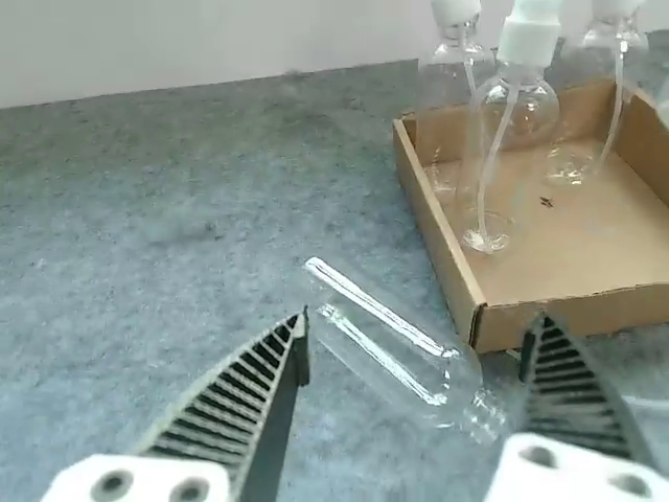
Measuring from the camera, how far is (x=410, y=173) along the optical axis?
27.7cm

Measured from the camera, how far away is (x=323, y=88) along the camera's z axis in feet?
1.357

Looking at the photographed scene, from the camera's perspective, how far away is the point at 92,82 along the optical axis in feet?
1.443

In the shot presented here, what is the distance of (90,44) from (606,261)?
0.437 metres

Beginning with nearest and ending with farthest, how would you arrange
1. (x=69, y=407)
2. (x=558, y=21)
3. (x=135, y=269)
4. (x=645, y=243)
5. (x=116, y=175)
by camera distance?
(x=558, y=21)
(x=69, y=407)
(x=645, y=243)
(x=135, y=269)
(x=116, y=175)

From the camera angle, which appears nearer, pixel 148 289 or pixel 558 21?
pixel 558 21

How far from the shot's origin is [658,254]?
25.7 centimetres

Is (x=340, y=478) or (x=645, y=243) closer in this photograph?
(x=340, y=478)

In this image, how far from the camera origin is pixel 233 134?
14.95 inches

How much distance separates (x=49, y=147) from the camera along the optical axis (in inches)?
15.45

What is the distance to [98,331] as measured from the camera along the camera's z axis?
262 millimetres

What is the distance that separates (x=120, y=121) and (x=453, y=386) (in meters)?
0.352

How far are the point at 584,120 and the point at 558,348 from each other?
10.43 inches

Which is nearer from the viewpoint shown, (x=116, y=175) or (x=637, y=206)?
(x=637, y=206)

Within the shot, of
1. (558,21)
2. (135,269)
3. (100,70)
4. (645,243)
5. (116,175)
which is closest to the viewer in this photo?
(558,21)

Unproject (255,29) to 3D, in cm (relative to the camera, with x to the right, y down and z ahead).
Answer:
(-6.9, -19.2, 41.1)

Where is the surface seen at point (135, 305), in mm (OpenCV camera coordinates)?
(-114, 31, 271)

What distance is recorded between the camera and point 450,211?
29.4 cm

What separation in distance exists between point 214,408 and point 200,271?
20.0cm

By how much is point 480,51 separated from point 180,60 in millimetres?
292

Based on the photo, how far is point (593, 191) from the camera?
0.961 ft

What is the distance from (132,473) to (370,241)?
22.4 centimetres

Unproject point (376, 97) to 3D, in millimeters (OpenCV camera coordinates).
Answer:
(35, -128, 395)
